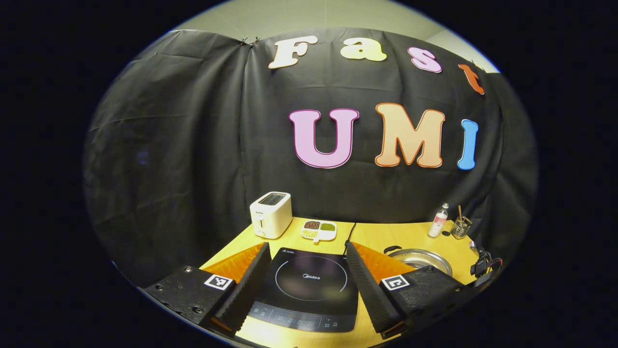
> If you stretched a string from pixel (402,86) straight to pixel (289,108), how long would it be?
54.8 cm
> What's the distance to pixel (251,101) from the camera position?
69.3 cm
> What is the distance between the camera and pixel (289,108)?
66.1 cm
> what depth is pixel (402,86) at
47.7 cm
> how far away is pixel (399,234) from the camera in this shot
55.7 cm
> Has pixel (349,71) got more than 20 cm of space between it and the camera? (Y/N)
Y
